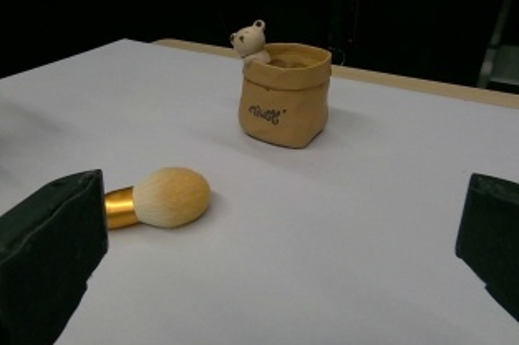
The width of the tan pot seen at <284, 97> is 77 millimetres.
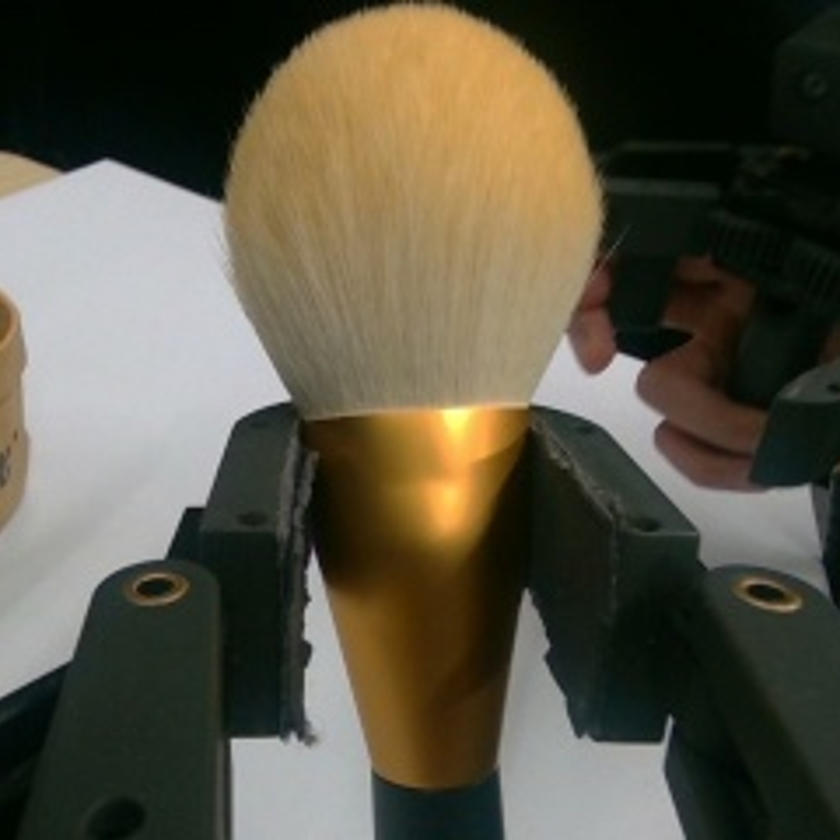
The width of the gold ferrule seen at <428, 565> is 22 millimetres.
